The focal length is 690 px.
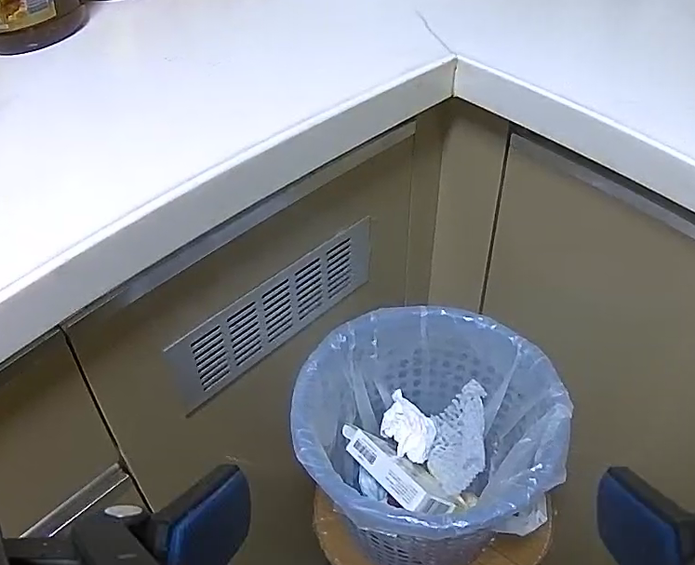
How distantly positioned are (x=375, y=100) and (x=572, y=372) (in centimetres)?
35.2

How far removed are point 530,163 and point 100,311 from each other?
377mm

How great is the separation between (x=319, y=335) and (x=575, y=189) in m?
0.27

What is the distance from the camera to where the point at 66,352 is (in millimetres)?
433

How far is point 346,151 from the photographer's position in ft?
1.70

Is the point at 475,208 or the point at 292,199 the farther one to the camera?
the point at 475,208

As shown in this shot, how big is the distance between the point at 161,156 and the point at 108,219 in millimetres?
70

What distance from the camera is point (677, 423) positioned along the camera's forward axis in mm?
598

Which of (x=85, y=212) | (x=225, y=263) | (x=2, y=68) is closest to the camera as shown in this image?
(x=85, y=212)

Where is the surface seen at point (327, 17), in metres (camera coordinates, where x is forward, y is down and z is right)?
(0.634, -0.254, -0.023)

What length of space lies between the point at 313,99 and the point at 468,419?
33.5 cm

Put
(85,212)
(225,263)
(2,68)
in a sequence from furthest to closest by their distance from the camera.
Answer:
(2,68) > (225,263) > (85,212)

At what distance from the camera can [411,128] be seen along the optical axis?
1.984 ft

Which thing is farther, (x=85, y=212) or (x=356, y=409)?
(x=356, y=409)

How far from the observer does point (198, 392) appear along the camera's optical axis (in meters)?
0.56

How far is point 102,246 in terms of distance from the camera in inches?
15.54

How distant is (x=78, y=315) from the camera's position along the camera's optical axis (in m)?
0.43

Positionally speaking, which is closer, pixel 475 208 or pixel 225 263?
pixel 225 263

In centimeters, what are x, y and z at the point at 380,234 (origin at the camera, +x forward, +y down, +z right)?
(65.3, -4.6, 3.0)

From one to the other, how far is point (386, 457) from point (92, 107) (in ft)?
1.34

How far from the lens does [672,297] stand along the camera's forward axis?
53.9cm

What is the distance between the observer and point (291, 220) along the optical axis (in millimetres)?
545

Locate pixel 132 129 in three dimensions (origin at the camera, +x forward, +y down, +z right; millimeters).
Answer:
(486, -112, -159)
